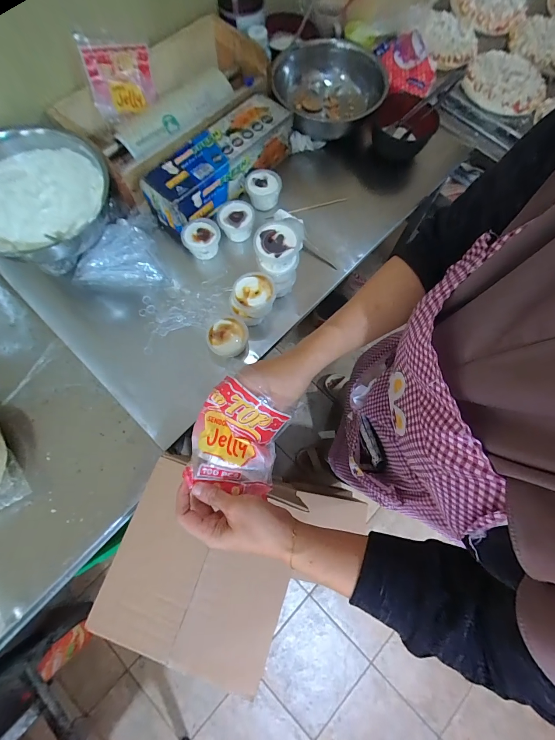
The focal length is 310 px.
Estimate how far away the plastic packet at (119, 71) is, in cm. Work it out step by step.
Endpoints: (113, 41), (113, 121)
True size: about 16.1 cm
Apparent size = 121 - 41 = 80 px
Distance = focal length * true size / apparent size = 310 * 16.1 / 80 = 62.4 cm
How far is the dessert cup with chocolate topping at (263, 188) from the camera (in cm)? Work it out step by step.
Endpoints: (263, 169), (263, 212)
True size: about 9.3 cm
Apparent size = 212 - 169 = 43 px
Distance = focal length * true size / apparent size = 310 * 9.3 / 43 = 67.0 cm
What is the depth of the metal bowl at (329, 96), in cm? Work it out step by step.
Endpoints: (271, 88), (389, 88)
True size: about 28.4 cm
Apparent size = 389 - 271 = 118 px
Distance = focal length * true size / apparent size = 310 * 28.4 / 118 = 74.6 cm
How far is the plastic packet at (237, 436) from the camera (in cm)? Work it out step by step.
Endpoints: (250, 389), (222, 489)
True size: about 12.2 cm
Apparent size = sqrt((250 - 222)^2 + (489 - 389)^2) = 104 px
Distance = focal length * true size / apparent size = 310 * 12.2 / 104 = 36.4 cm
